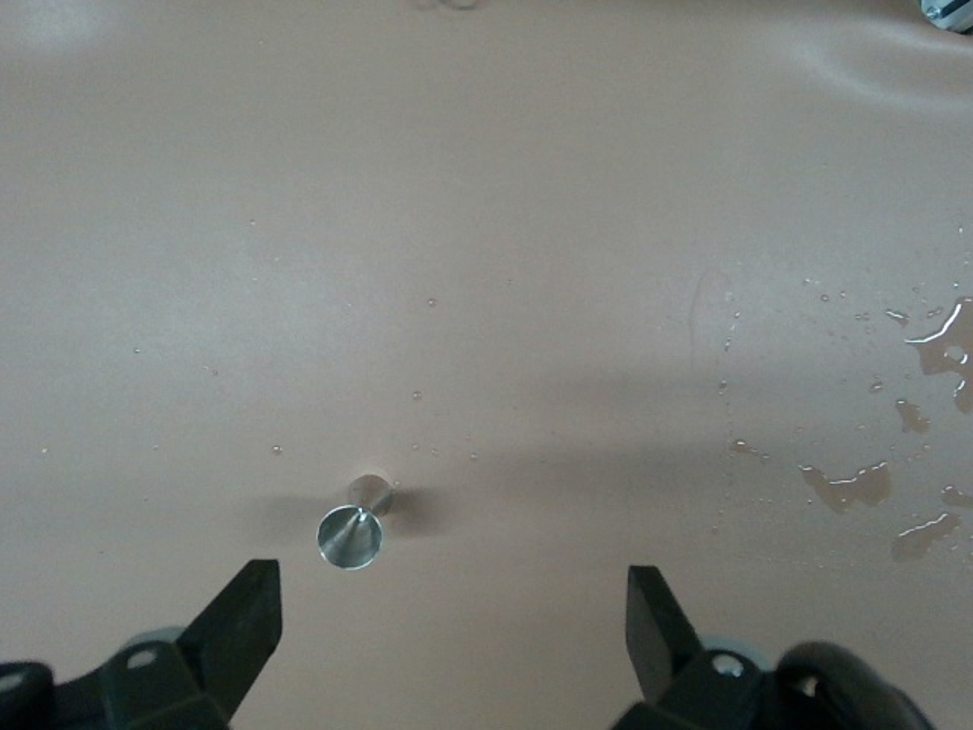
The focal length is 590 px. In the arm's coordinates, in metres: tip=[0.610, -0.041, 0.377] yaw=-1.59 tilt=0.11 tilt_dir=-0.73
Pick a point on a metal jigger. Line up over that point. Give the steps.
Metal jigger: pixel (350, 533)
Where the gripper would land: (452, 436)
Offset right in the picture ≈ -0.076 m
Offset up in the picture ≈ -0.057 m
Picture right, in the arm's axes = (cos(yaw), sin(yaw)) = (cos(-1.59), sin(-1.59)) = (-0.019, -1.000)
Picture up, in the arm's axes = (-sin(yaw), cos(yaw)) = (1.000, -0.019)
Move = offset right · picture right + offset up · picture up = -0.076 · (-0.019, -1.000) + (-0.057) · (1.000, -0.019) = (-0.056, 0.077) m
Goal = tip + move = (0.610, -0.041) + (-0.056, 0.077) = (0.554, 0.036) m
Length of the move = √((-0.056)² + 0.077²) = 0.095 m
Lined up to begin with (within 0.02 m)? 0.095 ≥ 0.02, so no
